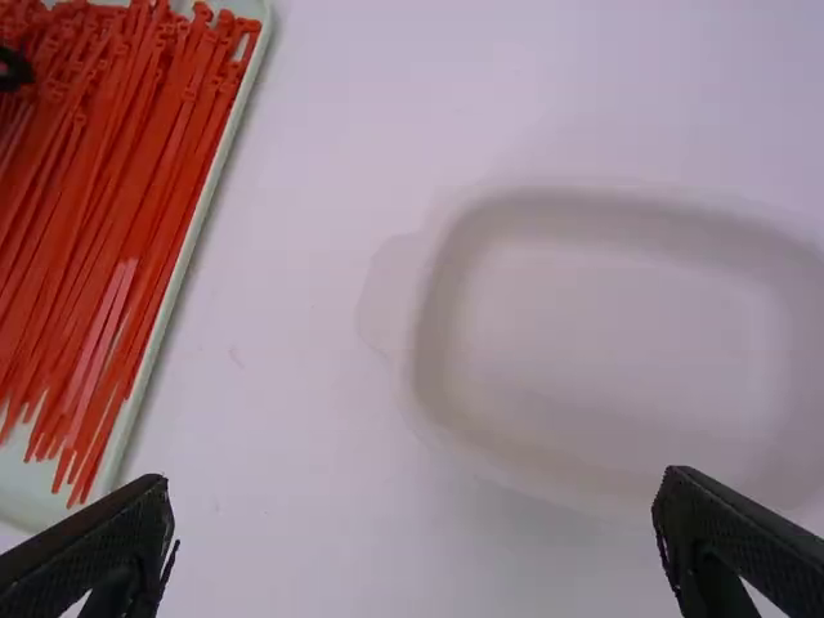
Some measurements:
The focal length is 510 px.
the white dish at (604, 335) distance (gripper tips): 189 millimeters
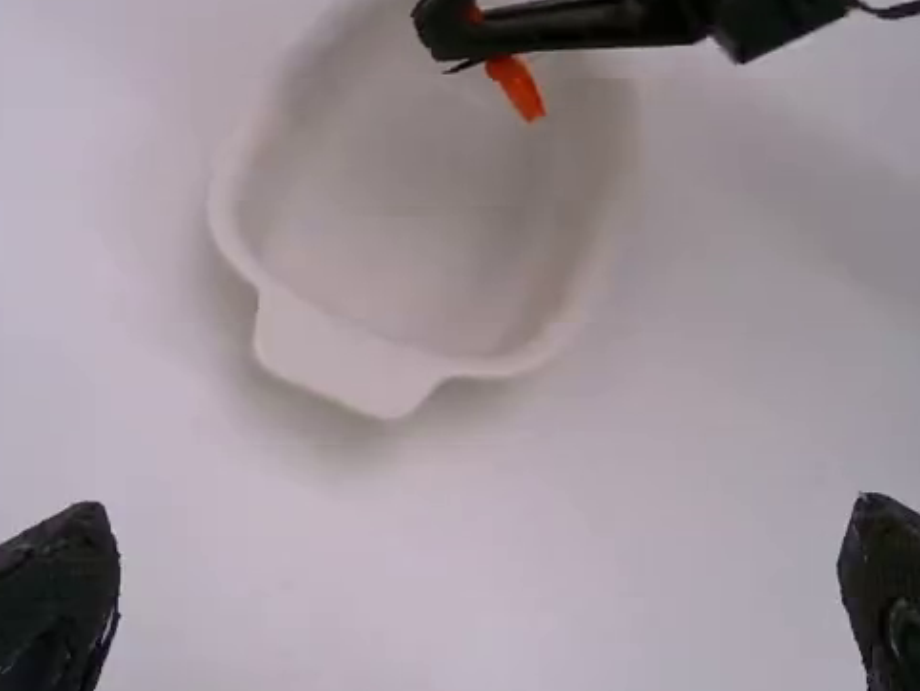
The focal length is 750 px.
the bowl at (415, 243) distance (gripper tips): 220 millimeters
